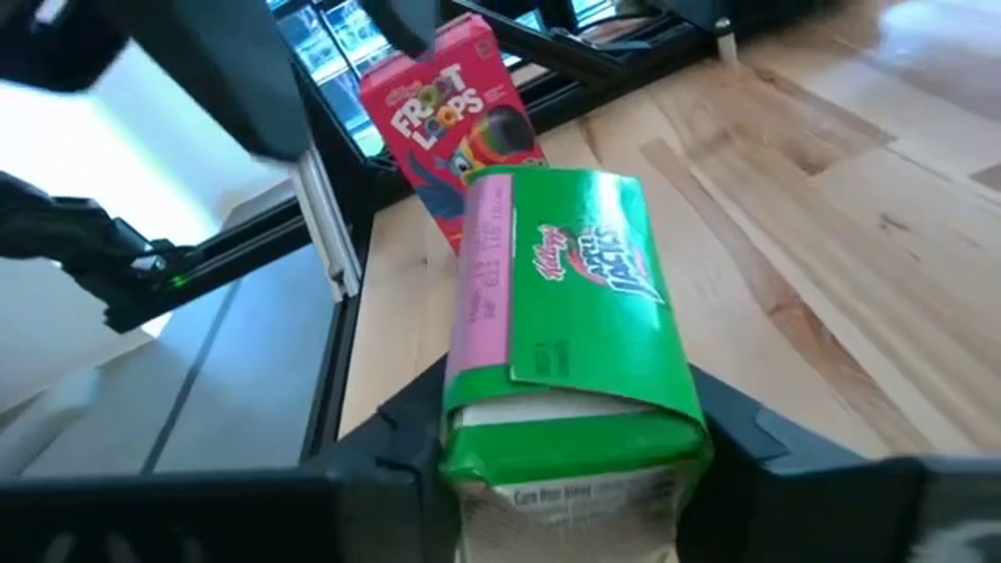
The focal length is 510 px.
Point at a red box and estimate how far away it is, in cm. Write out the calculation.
Position in the image: (443, 103)
Edge pixels: (401, 167), (518, 98)
Size in the image = √((518 - 401)² + (167 - 98)²) = 136 px
Physical size ≈ 7.1 cm
Depth = focal length × physical size / size in the image = 510 × 7.1 / 136 = 26.6 cm
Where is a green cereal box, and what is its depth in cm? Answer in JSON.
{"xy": [579, 451], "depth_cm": 6.8}
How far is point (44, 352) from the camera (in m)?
2.236
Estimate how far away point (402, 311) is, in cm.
31.9
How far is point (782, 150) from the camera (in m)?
0.277
